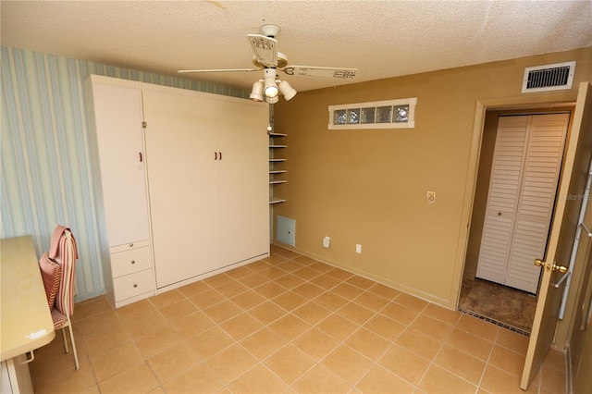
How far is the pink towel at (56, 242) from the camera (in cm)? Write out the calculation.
Edge pixels: (57, 225), (57, 256)
Physical size ≈ 22.3 cm
Size in the image = 256 - 225 = 31 px
Focal length ≈ 280 px
Depth = focal length × physical size / size in the image = 280 × 22.3 / 31 = 201.4 cm
